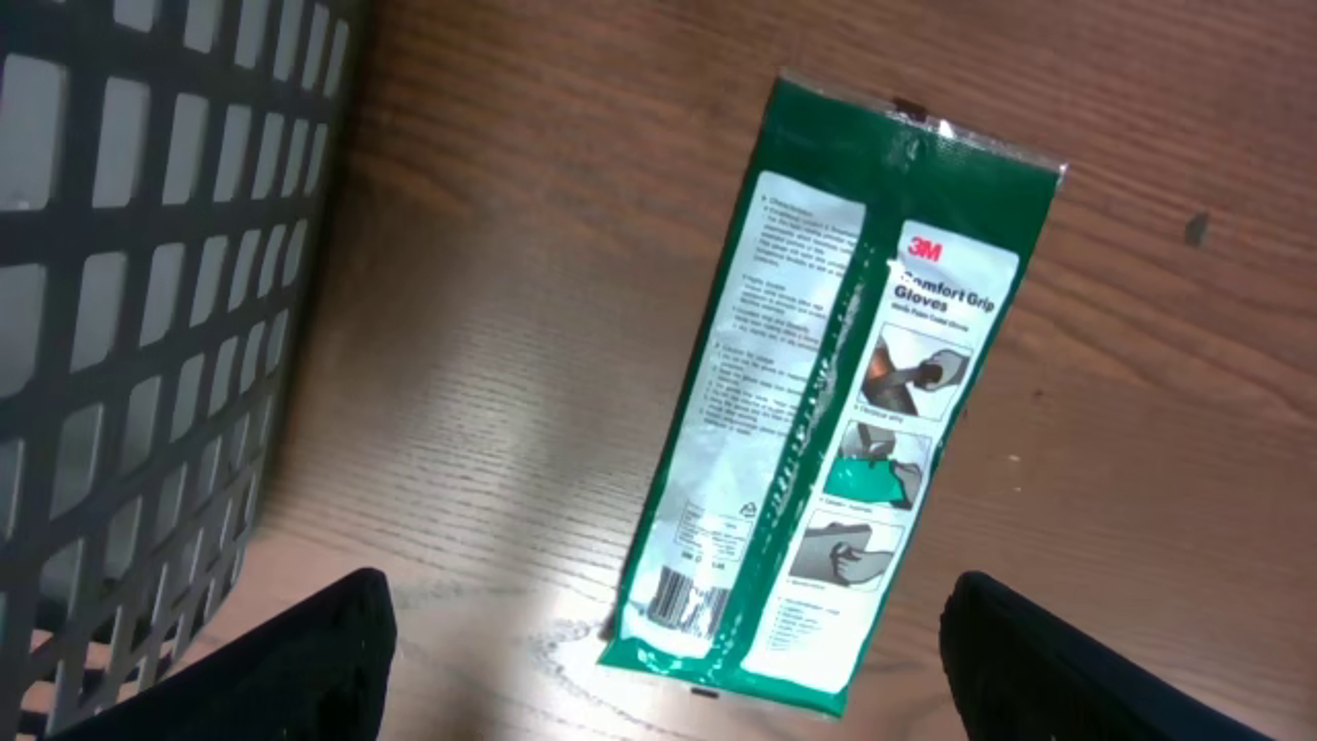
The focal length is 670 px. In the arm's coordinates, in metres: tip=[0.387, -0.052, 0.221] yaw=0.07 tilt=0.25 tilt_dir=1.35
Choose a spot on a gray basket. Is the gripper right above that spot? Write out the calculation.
Gray basket: pixel (171, 95)
Spot straight below the gripper: (626, 337)
Gap right in the picture ~ -0.104 m
Gap up in the picture ~ 0.081 m
Picture right, in the arm's axes = (cos(yaw), sin(yaw)) = (cos(0.07), sin(0.07)) = (0.998, 0.070)
Picture up, in the arm's axes = (-sin(yaw), cos(yaw)) = (-0.070, 0.998)
Move = gap right * picture right + gap up * picture up = -0.104 * (0.998, 0.070) + 0.081 * (-0.070, 0.998) = (-0.109, 0.074) m
Goal = tip + move = (0.387, -0.052) + (-0.109, 0.074) = (0.278, 0.022) m
Length of the move = sqrt((-0.109)**2 + 0.074**2) = 0.132 m
Lined up (within 0.02 m)? 0.132 >= 0.02, so no
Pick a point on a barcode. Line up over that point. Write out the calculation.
Barcode: pixel (688, 606)
Spot straight below the gripper: (626, 337)
Gap right in the picture ~ 0.032 m
Gap up in the picture ~ -0.137 m
Picture right, in the arm's axes = (cos(yaw), sin(yaw)) = (cos(0.07), sin(0.07)) = (0.998, 0.070)
Picture up, in the arm's axes = (-sin(yaw), cos(yaw)) = (-0.070, 0.998)
Move = gap right * picture right + gap up * picture up = 0.032 * (0.998, 0.070) + (-0.137) * (-0.070, 0.998) = (0.042, -0.134) m
Goal = tip + move = (0.387, -0.052) + (0.042, -0.134) = (0.429, -0.186) m
Length of the move = sqrt(0.042**2 + (-0.134)**2) = 0.140 m
Already lined up (within 0.02 m)? 0.140 >= 0.02, so no
